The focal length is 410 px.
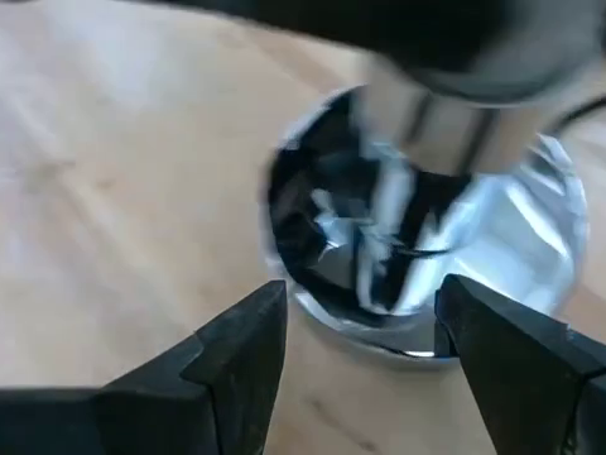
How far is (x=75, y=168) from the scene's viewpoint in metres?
0.16

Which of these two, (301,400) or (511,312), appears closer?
(511,312)

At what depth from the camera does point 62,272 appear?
13.9 centimetres

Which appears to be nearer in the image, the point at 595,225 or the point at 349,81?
the point at 595,225

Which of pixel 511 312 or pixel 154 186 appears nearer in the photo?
pixel 511 312

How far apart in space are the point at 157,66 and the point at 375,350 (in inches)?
5.67

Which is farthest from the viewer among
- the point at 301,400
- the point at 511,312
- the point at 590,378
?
the point at 301,400

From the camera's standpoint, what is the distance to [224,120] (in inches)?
6.31

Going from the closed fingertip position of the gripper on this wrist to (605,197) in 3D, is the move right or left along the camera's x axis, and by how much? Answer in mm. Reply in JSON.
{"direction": "right", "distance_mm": 85}

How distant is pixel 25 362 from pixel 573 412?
14.1cm

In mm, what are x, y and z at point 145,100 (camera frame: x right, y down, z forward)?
(-62, -51, 168)

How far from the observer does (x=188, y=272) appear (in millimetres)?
135

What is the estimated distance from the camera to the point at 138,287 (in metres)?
0.13

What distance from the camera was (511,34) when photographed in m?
0.05

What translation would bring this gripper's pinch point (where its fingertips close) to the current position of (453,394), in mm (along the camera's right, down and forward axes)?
(22, 29, 3)

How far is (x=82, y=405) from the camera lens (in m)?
0.04

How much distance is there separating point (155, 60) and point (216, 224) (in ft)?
0.28

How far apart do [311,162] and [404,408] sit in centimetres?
7.5

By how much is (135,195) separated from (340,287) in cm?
8.2

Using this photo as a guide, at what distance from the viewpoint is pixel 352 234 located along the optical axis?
11.5 cm

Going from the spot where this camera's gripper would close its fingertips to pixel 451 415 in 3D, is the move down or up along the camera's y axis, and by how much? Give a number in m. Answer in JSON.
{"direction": "down", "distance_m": 0.033}

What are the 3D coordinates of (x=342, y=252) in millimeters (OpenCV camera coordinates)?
(12, 7, 116)

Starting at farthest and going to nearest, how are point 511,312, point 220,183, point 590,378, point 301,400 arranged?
point 220,183 → point 301,400 → point 511,312 → point 590,378

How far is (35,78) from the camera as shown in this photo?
177mm

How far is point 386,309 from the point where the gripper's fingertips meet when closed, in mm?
8

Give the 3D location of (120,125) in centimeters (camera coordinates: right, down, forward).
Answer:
(-7.0, -3.9, 16.3)

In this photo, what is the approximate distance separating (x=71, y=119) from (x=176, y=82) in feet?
0.14
